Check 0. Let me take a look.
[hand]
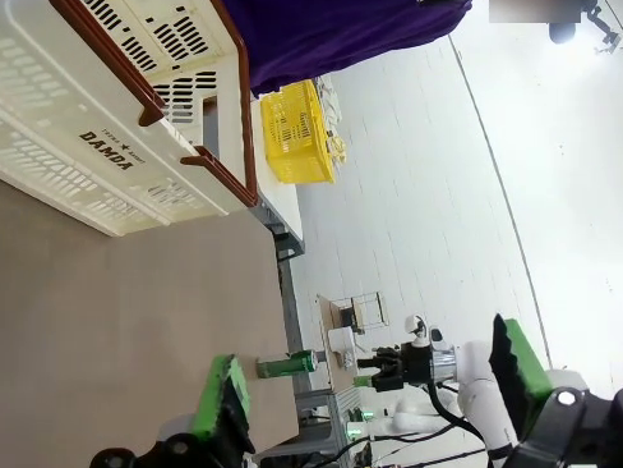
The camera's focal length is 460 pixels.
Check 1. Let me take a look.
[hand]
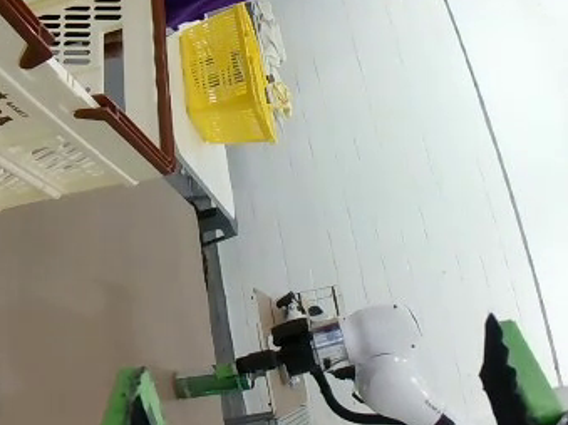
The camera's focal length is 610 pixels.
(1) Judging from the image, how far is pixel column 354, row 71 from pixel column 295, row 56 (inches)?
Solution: It comes to 20.0 in.
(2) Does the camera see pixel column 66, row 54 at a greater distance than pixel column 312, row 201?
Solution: No.
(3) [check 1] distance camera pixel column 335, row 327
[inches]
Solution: About 39.9 in from the camera.
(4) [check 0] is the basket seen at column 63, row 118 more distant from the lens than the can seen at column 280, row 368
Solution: No.
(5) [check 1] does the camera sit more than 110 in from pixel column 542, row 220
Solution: Yes.
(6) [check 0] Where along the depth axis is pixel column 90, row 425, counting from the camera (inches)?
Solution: The camera is 17.5 in from pixel column 90, row 425.
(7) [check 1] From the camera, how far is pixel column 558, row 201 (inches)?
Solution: Pixel column 558, row 201 sits about 157.0 in away.
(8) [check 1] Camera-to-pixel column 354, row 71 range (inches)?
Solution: Roughly 180.7 in from the viewpoint.
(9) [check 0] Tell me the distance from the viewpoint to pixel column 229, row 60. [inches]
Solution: Close to 24.2 in.
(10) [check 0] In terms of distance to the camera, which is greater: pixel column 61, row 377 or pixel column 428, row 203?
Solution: The farther one is pixel column 428, row 203.
